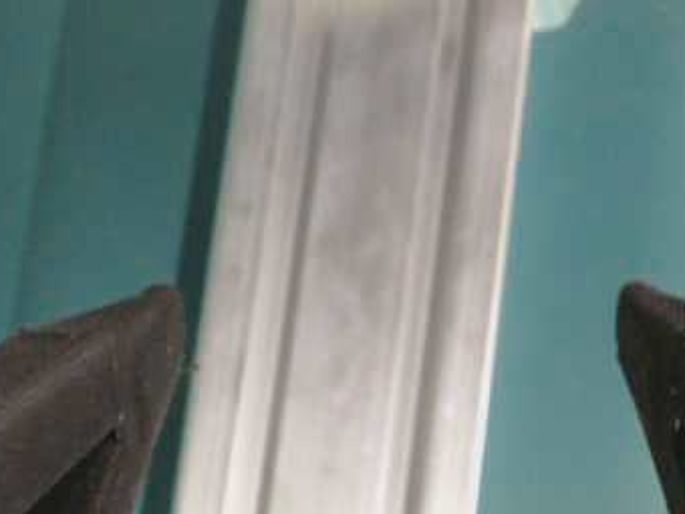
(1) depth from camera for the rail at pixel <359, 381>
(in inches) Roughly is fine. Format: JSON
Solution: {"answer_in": 10}
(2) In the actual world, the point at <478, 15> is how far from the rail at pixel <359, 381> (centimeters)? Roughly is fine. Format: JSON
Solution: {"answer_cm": 8}
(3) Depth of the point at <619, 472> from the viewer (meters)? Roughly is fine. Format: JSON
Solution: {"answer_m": 0.28}
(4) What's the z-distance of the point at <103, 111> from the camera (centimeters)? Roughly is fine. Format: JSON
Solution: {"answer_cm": 29}
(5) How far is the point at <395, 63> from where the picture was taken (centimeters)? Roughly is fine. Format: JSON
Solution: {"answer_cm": 27}
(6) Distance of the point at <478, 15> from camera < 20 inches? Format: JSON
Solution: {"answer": true}
